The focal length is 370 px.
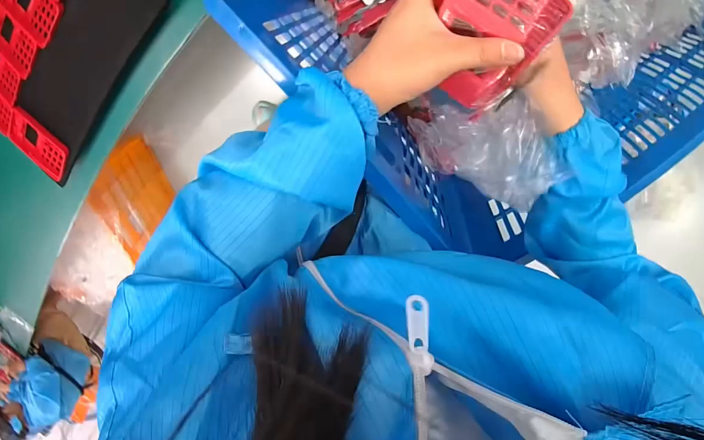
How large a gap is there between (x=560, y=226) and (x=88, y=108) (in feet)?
1.766

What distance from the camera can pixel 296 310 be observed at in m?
0.175

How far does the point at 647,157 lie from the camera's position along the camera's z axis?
0.350 metres

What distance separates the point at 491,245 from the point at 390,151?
19.3 centimetres

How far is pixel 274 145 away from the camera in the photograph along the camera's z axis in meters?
0.223

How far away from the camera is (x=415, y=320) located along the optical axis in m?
0.157

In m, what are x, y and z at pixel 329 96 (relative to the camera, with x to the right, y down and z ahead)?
(-0.014, -0.078, 0.224)

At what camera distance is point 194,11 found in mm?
332

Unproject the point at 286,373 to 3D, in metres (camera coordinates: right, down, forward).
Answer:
(-0.031, 0.073, 0.161)

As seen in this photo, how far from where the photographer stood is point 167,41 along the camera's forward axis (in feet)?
1.146

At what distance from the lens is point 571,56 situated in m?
0.467

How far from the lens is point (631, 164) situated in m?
0.366

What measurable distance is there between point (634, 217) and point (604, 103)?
70.1 cm

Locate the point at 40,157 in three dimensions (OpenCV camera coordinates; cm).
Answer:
(-45.0, -8.2, 37.8)

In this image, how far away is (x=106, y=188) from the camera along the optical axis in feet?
3.357
